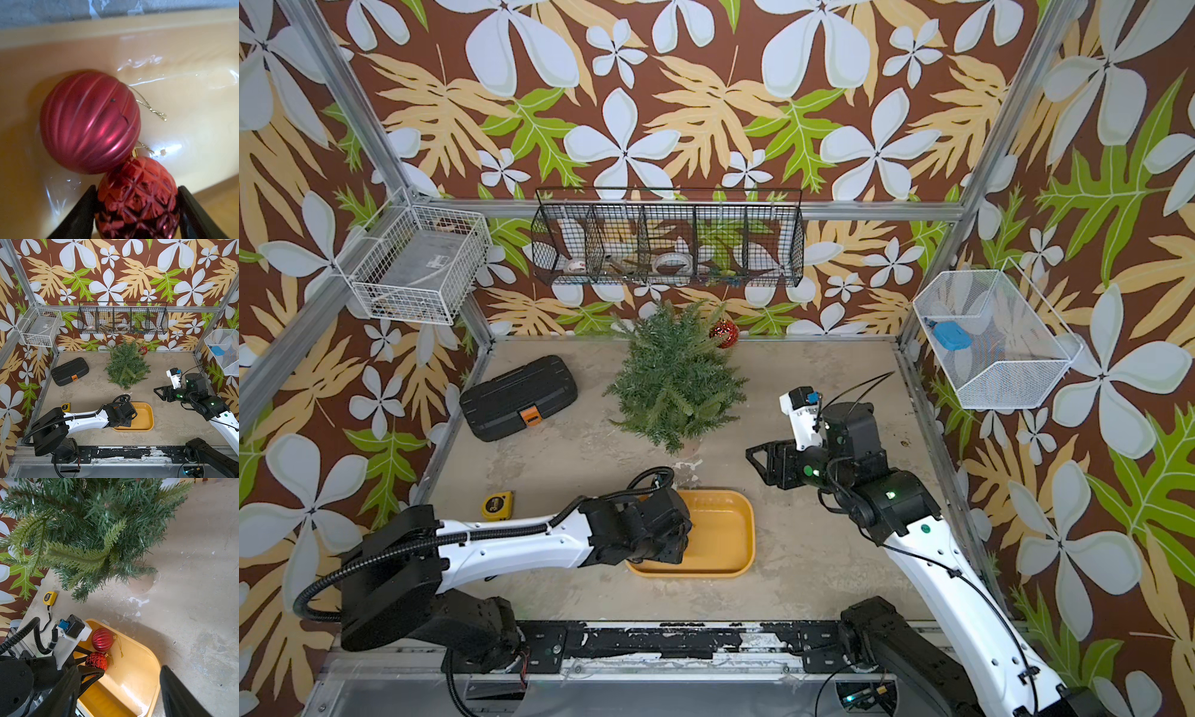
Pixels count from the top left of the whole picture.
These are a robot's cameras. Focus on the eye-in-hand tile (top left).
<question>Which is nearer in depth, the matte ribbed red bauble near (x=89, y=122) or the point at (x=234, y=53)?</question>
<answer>The matte ribbed red bauble near (x=89, y=122)</answer>
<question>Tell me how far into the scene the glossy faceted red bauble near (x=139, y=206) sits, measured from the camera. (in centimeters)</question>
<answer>7.1 cm</answer>
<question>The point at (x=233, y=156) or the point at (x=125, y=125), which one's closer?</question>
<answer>The point at (x=125, y=125)</answer>
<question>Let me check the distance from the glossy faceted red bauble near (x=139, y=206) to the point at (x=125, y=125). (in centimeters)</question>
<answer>4.2 cm</answer>
